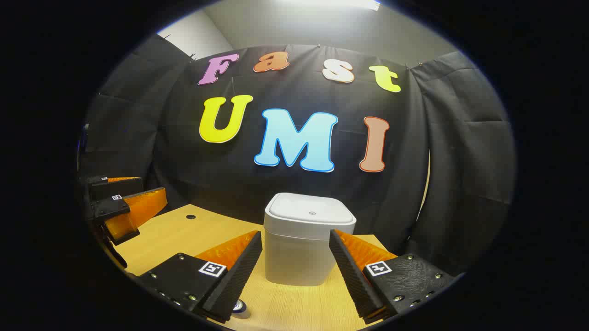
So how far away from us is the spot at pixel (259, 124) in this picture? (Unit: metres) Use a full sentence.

The spot at pixel (259, 124) is at a depth of 0.643 m.

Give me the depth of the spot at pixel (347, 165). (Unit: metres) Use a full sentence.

The camera sees the spot at pixel (347, 165) at a depth of 0.630 m.

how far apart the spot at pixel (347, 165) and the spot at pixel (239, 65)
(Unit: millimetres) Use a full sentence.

In the real scene, the spot at pixel (347, 165) and the spot at pixel (239, 65) are separated by 941 mm, point to point.

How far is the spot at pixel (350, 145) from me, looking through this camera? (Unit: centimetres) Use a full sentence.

The camera sees the spot at pixel (350, 145) at a depth of 62.0 cm.

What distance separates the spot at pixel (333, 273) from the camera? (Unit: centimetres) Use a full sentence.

In camera coordinates, the spot at pixel (333, 273) has a depth of 36.7 cm.

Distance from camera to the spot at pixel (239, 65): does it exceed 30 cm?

Yes

